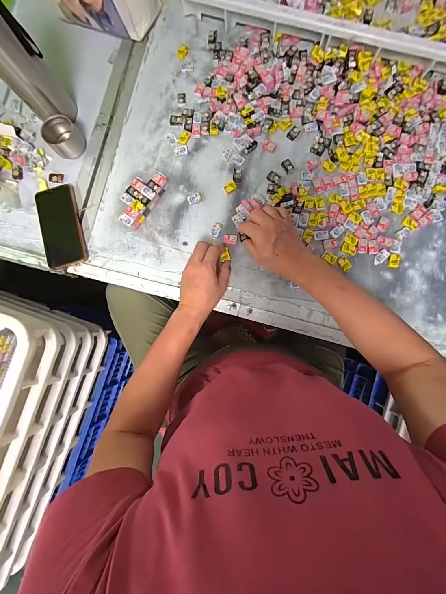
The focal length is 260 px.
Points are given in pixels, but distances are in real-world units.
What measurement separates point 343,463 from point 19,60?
2.352ft

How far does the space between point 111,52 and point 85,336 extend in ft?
2.053

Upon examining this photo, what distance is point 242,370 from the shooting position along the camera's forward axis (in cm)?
38.4

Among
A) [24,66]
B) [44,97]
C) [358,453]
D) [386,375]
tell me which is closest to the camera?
[358,453]

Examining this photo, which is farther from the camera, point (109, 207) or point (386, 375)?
point (109, 207)

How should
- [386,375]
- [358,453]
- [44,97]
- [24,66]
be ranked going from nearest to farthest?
[358,453] < [386,375] < [24,66] < [44,97]

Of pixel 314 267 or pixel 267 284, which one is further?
pixel 267 284

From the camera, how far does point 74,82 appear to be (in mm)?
553

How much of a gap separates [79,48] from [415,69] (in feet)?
2.252

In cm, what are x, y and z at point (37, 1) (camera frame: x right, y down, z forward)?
(-38.8, -62.0, 54.5)

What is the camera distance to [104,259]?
527 millimetres

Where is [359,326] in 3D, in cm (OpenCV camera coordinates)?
(20.4, 4.5, 38.8)

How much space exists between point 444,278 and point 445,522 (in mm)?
448

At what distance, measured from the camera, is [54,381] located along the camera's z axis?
1.762ft

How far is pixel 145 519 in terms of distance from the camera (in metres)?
0.211

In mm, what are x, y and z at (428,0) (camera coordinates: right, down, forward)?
(391, -564, 495)

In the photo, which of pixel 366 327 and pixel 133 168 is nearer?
pixel 366 327

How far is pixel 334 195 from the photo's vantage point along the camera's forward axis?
1.648 feet

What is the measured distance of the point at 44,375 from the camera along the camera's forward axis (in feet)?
1.638

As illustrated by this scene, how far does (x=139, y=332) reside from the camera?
567 millimetres

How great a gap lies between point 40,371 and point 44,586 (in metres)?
0.380

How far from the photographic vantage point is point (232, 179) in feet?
1.691

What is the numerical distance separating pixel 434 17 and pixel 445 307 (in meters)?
0.547
